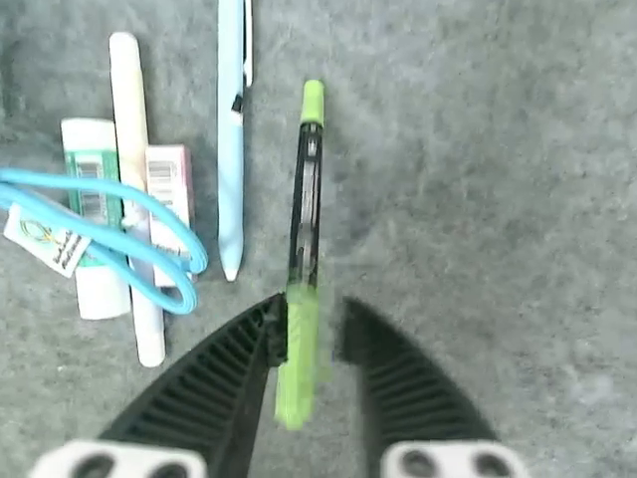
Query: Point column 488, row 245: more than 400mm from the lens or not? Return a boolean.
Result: False
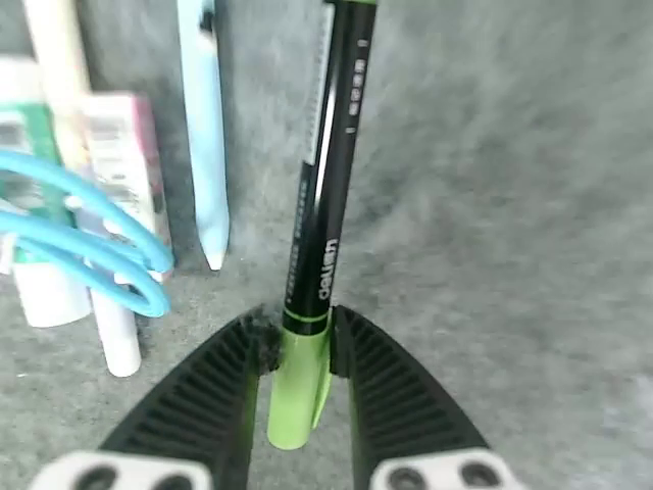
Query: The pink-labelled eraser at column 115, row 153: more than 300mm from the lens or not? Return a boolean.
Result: False
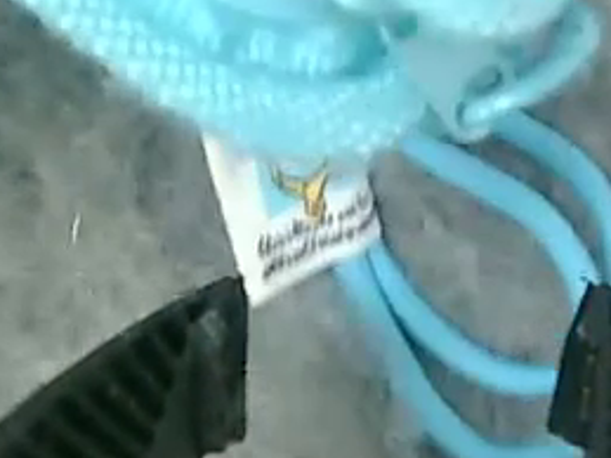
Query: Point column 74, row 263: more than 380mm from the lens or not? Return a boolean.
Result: False
